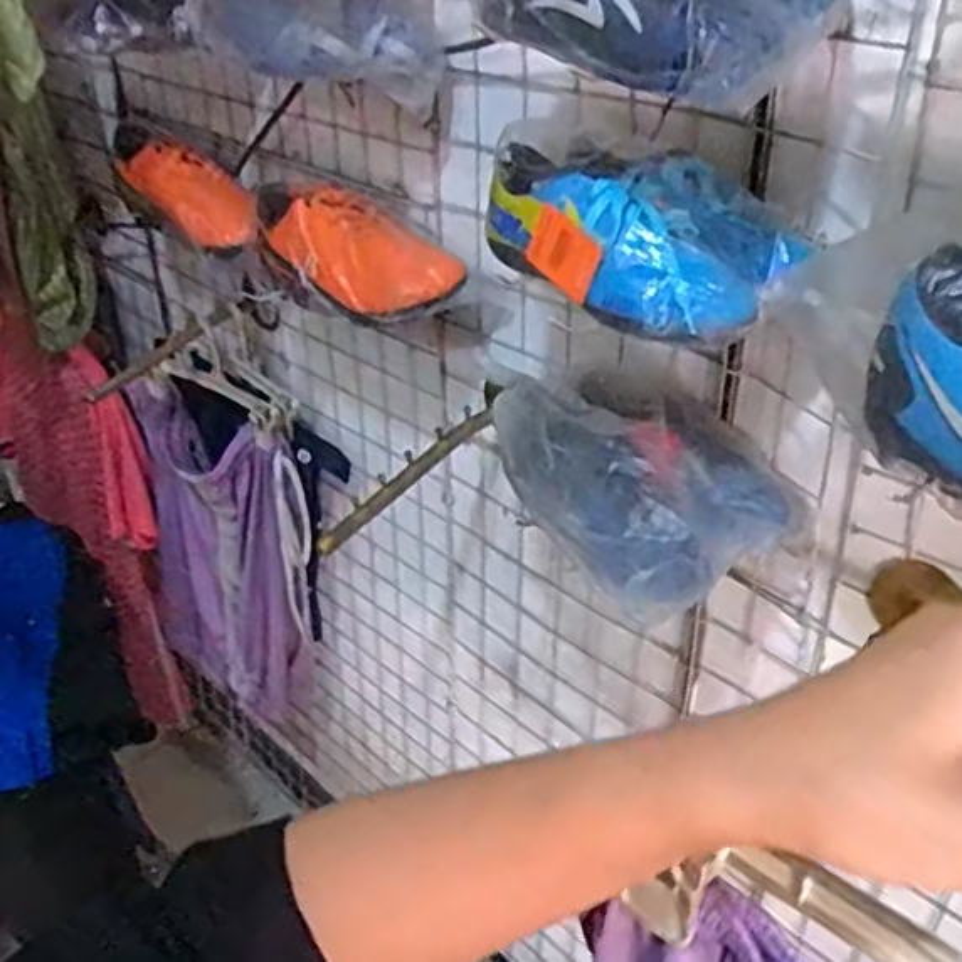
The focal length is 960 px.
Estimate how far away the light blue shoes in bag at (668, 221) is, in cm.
58.6
